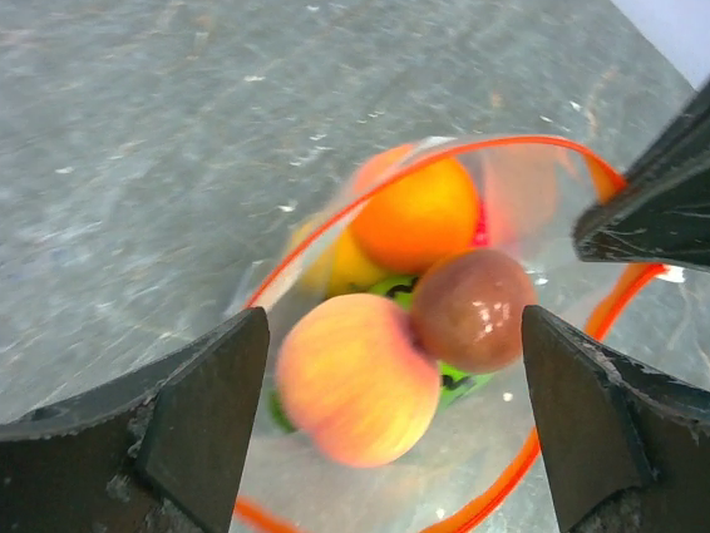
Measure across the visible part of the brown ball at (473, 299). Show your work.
Physical span ≈ 5.5 cm
Edges: (454, 366), (489, 249)
Span in the image = √((489 − 454)² + (366 − 249)²) = 122 px
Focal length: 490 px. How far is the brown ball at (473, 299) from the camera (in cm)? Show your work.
Distance = focal length × physical span / span in the image = 490 × 5.5 / 122 = 22.1 cm
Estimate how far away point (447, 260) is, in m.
0.23
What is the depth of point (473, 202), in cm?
28.4
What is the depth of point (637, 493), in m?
0.08
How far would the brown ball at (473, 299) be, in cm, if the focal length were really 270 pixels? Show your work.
Distance = focal length × physical span / span in the image = 270 × 5.5 / 122 = 12.2 cm
